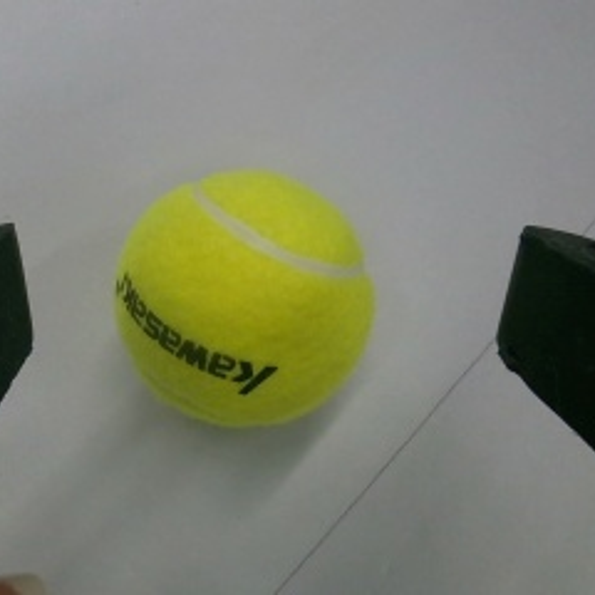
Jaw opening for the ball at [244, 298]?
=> around 61 mm
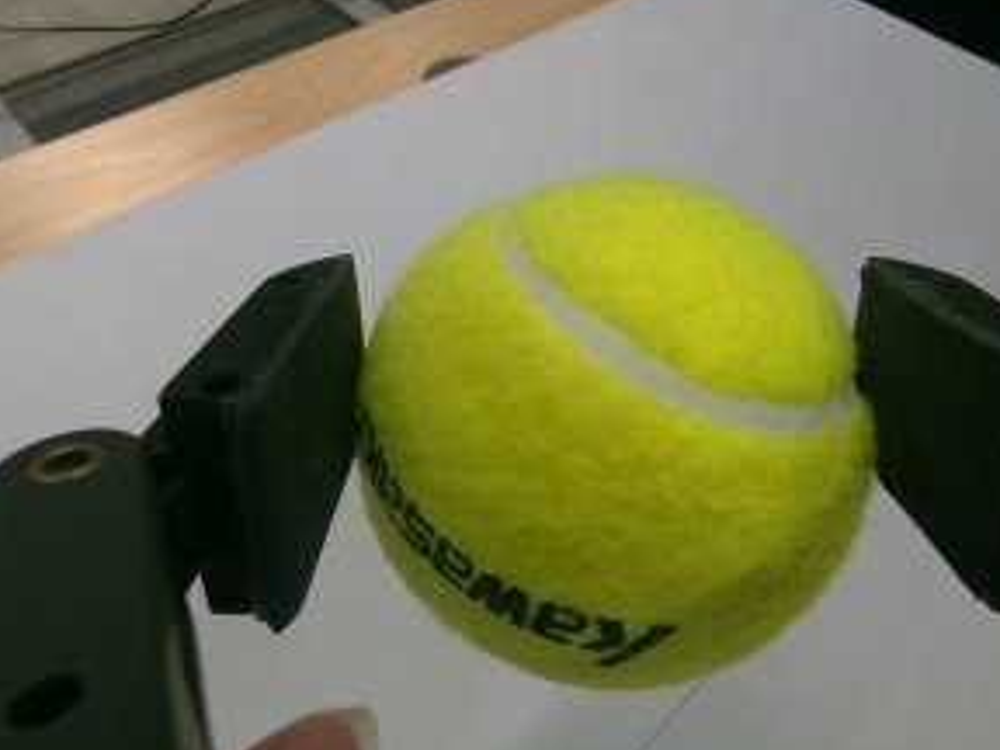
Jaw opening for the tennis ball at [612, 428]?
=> around 60 mm
